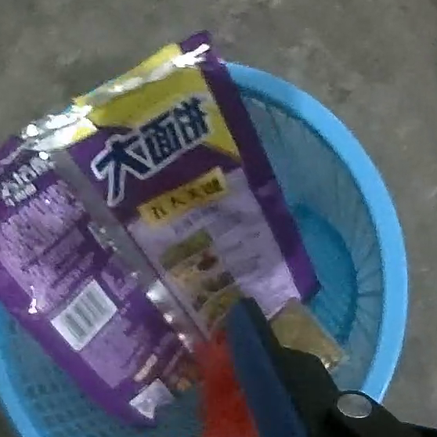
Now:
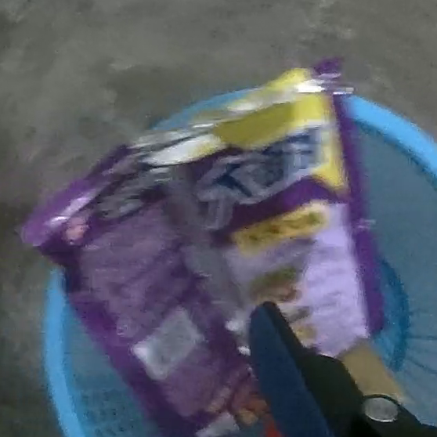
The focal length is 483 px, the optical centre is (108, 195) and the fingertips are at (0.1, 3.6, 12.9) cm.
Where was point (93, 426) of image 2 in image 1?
[32, 401]
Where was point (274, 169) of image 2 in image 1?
[167, 142]
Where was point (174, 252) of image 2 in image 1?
[78, 229]
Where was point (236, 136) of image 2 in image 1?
[118, 115]
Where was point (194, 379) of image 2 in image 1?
[117, 349]
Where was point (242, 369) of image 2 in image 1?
[169, 337]
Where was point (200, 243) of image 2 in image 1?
[103, 219]
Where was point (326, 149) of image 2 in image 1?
[208, 117]
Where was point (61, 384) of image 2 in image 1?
out of view
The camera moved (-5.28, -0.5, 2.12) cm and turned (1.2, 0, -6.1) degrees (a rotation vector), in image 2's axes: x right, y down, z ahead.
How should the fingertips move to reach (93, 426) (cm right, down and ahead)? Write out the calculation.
Same point in image 1: (32, 401)
Lens distortion: too large to triangulate
Depth by eye: about 25.7 cm
Right of the camera: about -0.9 cm
Down from the camera: about 13.3 cm
From the fingertips = (right, down, depth) - fingertips = (-0.9, 13.3, 25.7) - (0.1, 3.6, 12.9) = (-1.0, 9.7, 12.8) cm
Between the fingers? no
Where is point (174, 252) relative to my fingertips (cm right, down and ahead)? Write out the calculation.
Same point in image 1: (78, 229)
Lens distortion: small
With the camera's turn undone = (78, 229) rotated by (-1.2, 0, 6.1) degrees = (74, 236)
Parallax in x = 74 - 174 = -100 px
Pixels from centre = 74 - 108 = -34 px
Depth = (focal length * move right - pixels from centre * move ahead) / parallax = (483 * (-5.28) - (-34) * 2.12) / (-100) = (-2550.24 - (-72.08)) / (-100) = -2478.16 / (-100) = 24.8 cm
Right of the camera = (x - centre x) * depth / focal length = (174 - 108) * 24.8 / 483 = 3.4 cm
Down from the camera = (y - centre y) * depth / focal length = (252 - 195) * 24.8 / 483 = 2.9 cm
From the fingertips = (right, down, depth) - fingertips = (3.4, 2.9, 24.8) - (0.1, 3.6, 12.9) = (3.3, -0.7, 11.9) cm
Between the fingers? no
